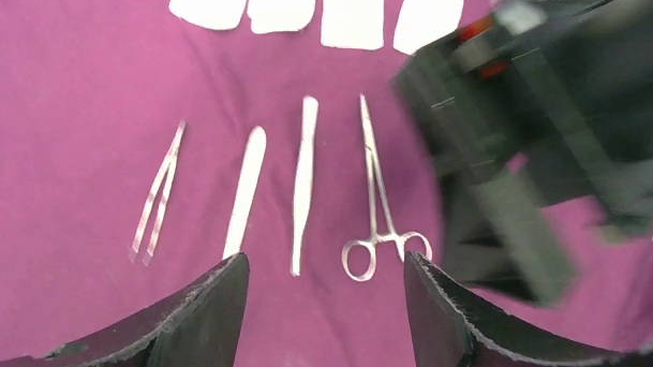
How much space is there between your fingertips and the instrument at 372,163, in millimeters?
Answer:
180 mm
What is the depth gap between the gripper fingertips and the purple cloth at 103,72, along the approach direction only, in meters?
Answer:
0.177 m
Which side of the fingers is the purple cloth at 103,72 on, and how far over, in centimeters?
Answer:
left by 16.5 cm
